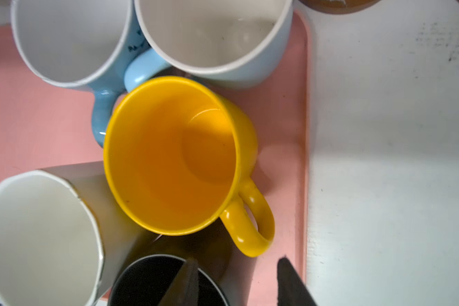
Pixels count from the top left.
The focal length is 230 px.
<question>For pointing straight at the black cylindrical mug located at (x=142, y=283), is the needed shift up or down in the camera frame?</question>
<answer>Down.</answer>
<question>Tell me if the black cylindrical mug located at (x=142, y=283) is further right than the fingers.</question>
<answer>No.</answer>
<question>how far forward must the claw go to be level with the black cylindrical mug located at (x=142, y=283)</question>
<answer>32 mm.</answer>
